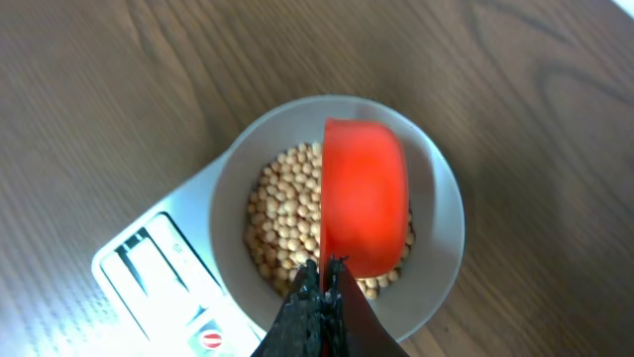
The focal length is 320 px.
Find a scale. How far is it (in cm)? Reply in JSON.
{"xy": [155, 271], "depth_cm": 20.2}
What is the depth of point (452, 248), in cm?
14.9
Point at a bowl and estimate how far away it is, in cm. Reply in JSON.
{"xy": [406, 303], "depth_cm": 15.6}
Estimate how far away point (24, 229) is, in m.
0.221
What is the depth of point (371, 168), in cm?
11.0
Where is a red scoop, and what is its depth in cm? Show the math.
Position in the image: (364, 172)
Opposite edges: (363, 277), (366, 121)
Size in pixels = √((366 − 363)² + (277 − 121)²) = 156 px
Actual size ≈ 5.7 cm
Distance from the camera = focal length × actual size ÷ size in pixels = 320 × 5.7 ÷ 156 = 11.7 cm
